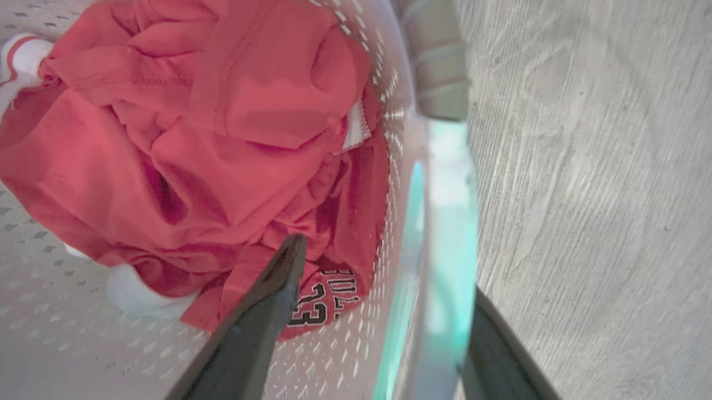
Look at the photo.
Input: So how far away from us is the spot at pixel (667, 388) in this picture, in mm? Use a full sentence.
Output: The range from the camera to the spot at pixel (667, 388) is 247 mm.
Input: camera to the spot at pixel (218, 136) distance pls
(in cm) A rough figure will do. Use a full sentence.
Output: The camera is separated from the spot at pixel (218, 136) by 13 cm.
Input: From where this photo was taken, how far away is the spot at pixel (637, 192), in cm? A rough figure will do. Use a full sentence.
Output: The z-distance from the camera to the spot at pixel (637, 192) is 20 cm.
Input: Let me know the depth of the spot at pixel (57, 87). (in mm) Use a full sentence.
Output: The spot at pixel (57, 87) sits 166 mm from the camera.
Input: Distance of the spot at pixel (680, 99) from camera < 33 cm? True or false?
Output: True
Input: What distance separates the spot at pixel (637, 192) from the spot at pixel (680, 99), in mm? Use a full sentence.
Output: The distance of the spot at pixel (637, 192) from the spot at pixel (680, 99) is about 66 mm.
